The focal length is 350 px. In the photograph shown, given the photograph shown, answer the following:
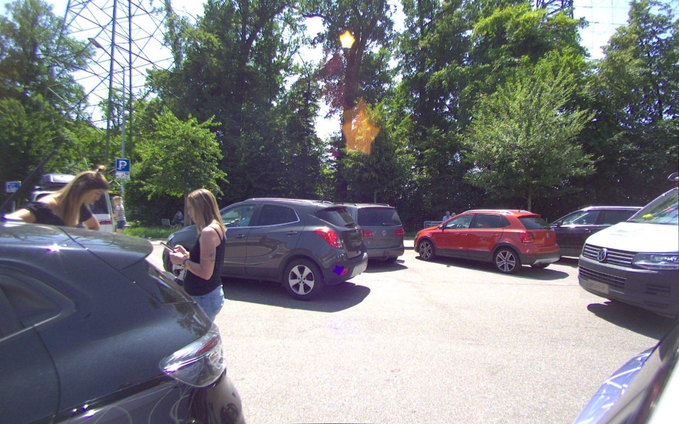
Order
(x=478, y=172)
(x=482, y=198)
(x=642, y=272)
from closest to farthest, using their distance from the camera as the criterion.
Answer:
1. (x=642, y=272)
2. (x=478, y=172)
3. (x=482, y=198)

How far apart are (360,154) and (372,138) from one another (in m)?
1.51

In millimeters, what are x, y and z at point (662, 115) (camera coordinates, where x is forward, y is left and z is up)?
(22413, -20881, 5696)

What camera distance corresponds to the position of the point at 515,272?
827cm

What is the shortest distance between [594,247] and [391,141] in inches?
512

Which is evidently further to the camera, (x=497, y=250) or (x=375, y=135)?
(x=375, y=135)

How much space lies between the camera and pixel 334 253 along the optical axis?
562 cm

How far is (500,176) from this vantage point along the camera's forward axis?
58.1ft

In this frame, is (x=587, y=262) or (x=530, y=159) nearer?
(x=587, y=262)

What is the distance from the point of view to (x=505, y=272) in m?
8.26

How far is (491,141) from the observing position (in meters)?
21.3

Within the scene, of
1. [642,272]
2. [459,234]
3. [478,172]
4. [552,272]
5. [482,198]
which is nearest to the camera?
[642,272]

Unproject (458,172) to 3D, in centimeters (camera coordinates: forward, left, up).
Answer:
(2397, -847, 236)

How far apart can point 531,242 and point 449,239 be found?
7.03 feet

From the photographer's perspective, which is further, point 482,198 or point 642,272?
point 482,198

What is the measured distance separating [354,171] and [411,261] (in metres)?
9.12

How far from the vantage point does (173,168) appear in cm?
1782

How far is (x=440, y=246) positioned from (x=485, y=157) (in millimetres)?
10655

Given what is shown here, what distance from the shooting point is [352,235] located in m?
5.95

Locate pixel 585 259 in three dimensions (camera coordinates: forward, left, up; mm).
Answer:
(5392, -3840, -758)

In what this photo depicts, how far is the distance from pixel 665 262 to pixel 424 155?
21.5 m

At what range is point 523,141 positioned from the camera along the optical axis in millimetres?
15670

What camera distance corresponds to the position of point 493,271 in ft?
27.5
